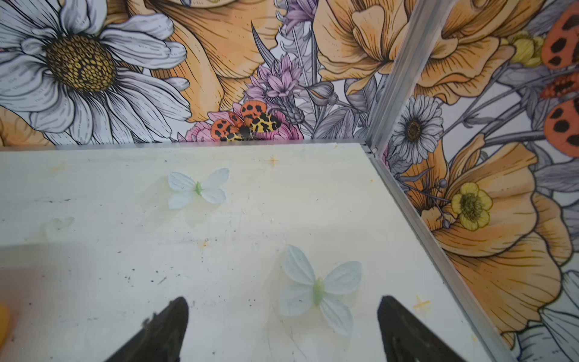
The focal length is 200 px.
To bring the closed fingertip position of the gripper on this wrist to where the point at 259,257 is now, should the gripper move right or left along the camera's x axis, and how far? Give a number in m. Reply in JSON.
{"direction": "left", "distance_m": 0.033}

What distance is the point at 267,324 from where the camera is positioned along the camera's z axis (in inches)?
8.60

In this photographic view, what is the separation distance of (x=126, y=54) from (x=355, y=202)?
44.0cm

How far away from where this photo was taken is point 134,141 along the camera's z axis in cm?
43.9

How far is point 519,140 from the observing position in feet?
0.77

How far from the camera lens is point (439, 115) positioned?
33.4 cm

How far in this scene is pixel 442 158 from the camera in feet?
1.09

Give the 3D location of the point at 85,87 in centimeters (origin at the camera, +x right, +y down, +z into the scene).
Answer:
(-35.2, -16.3, 35.7)

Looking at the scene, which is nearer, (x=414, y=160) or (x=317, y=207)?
(x=317, y=207)

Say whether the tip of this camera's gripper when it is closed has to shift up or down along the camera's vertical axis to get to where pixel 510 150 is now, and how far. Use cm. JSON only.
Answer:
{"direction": "up", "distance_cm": 9.1}

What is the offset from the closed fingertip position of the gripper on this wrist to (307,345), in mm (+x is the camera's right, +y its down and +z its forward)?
(24, 103, 114)

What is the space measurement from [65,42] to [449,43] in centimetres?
59.0

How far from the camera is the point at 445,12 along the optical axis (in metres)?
0.31

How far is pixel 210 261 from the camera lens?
0.849ft

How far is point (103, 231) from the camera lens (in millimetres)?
277

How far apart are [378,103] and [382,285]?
0.35m

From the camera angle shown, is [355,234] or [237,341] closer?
[237,341]

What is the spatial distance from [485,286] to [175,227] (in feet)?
1.44

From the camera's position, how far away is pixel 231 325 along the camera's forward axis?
21.6cm

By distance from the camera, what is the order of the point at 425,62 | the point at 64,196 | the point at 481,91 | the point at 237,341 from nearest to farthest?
1. the point at 237,341
2. the point at 481,91
3. the point at 64,196
4. the point at 425,62

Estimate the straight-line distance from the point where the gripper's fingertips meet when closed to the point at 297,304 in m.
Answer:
0.16

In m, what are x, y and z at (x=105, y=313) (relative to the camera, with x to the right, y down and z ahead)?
(-0.191, 0.127, 0.215)

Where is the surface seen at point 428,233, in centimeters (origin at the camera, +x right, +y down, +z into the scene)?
(24.0, 7.4, 34.0)

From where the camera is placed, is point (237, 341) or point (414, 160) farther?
point (414, 160)

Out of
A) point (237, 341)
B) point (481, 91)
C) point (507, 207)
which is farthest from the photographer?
point (481, 91)

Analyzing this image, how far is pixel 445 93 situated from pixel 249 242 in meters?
0.37

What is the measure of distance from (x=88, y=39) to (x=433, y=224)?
0.63m
